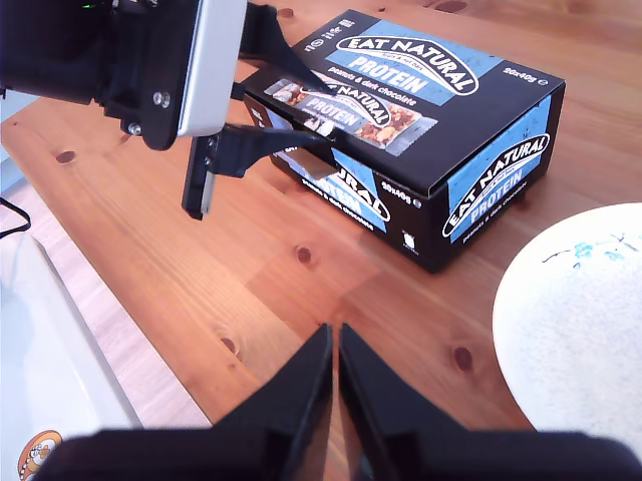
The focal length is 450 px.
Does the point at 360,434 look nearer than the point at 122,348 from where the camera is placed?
Yes

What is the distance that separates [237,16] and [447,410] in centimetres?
25.1

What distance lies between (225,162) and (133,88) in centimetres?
6.6

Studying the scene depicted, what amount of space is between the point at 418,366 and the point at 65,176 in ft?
1.621

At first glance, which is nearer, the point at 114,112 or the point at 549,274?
the point at 114,112

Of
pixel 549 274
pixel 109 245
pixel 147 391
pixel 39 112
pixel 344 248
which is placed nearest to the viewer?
pixel 549 274

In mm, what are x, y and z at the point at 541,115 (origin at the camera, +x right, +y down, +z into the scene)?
(148, -88, 316)

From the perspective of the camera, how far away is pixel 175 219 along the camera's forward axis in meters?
0.465

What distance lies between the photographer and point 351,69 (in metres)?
0.377

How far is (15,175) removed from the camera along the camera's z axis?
203.2 centimetres

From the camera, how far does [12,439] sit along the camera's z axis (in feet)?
1.168

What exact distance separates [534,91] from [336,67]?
15.9 cm

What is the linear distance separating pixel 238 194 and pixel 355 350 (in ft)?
1.229

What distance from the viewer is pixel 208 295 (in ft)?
1.295

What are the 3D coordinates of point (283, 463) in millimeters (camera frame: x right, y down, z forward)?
(-6, 32, 66)

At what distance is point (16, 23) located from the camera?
7.81 inches

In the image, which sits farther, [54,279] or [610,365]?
[54,279]

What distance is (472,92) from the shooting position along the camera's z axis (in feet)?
1.061

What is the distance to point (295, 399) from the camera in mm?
88

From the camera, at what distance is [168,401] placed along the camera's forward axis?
1.158 meters

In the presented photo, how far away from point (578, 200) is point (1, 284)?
555 mm

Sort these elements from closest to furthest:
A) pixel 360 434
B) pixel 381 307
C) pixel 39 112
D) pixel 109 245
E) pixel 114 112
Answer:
1. pixel 360 434
2. pixel 114 112
3. pixel 381 307
4. pixel 109 245
5. pixel 39 112

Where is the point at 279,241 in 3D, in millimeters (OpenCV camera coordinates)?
(-44, -2, 411)
